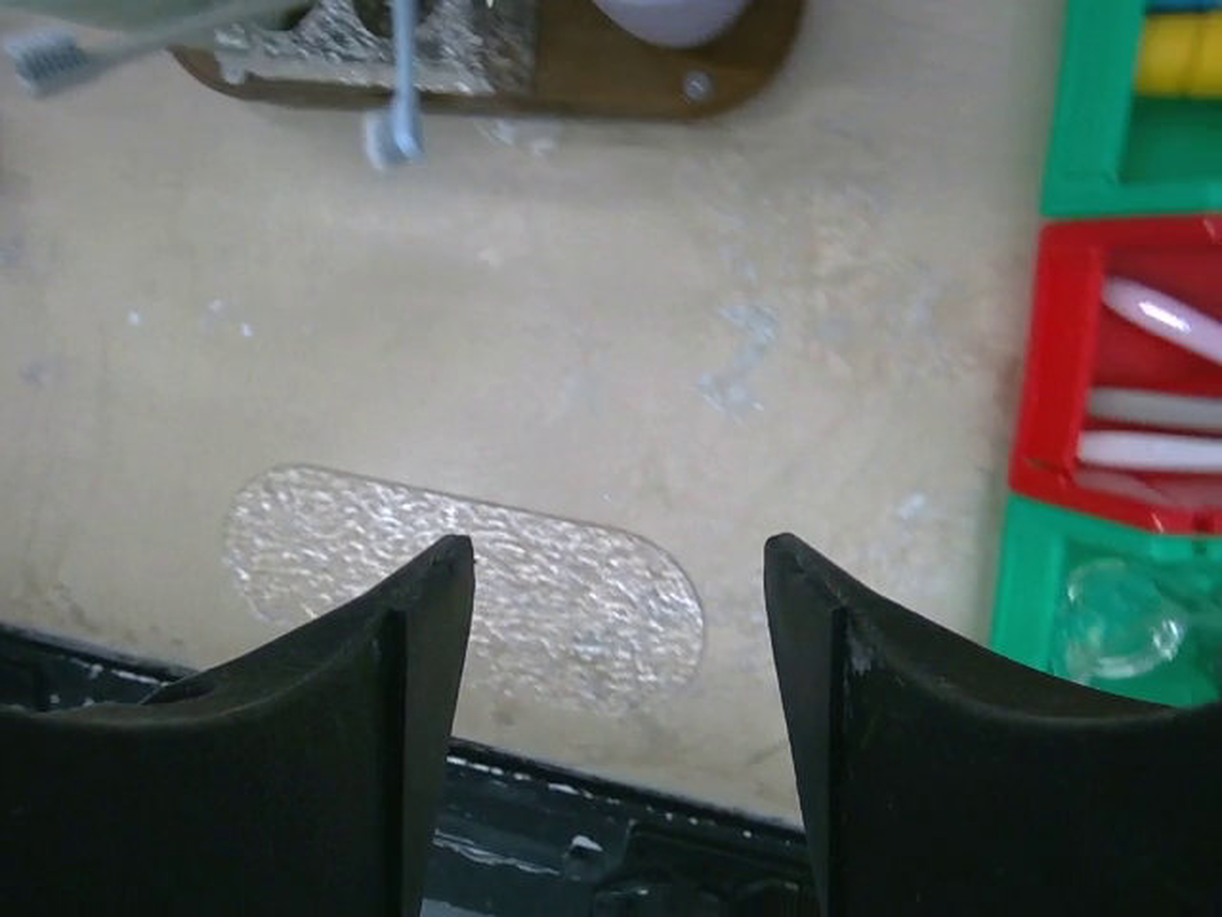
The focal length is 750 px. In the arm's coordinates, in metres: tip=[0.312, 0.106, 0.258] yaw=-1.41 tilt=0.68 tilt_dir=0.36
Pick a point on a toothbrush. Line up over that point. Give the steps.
Toothbrush: at (52, 65)
Spot straight below the gripper: (701, 392)
Gap right in the image ~ -0.190 m
Gap up in the image ~ 0.120 m
Image right, in the arm's axes = (cos(yaw), sin(yaw)) = (cos(-1.41), sin(-1.41)) = (0.160, -0.987)
Image up, in the arm's axes = (-sin(yaw), cos(yaw)) = (0.987, 0.160)
Move = gap right * image right + gap up * image up = -0.190 * (0.160, -0.987) + 0.120 * (0.987, 0.160) = (0.088, 0.207) m
Target = tip + move = (0.312, 0.106) + (0.088, 0.207) = (0.400, 0.313) m
Length of the move = sqrt(0.088**2 + 0.207**2) = 0.225 m
Lined up to begin with (within 0.02 m)? 0.225 >= 0.02, so no
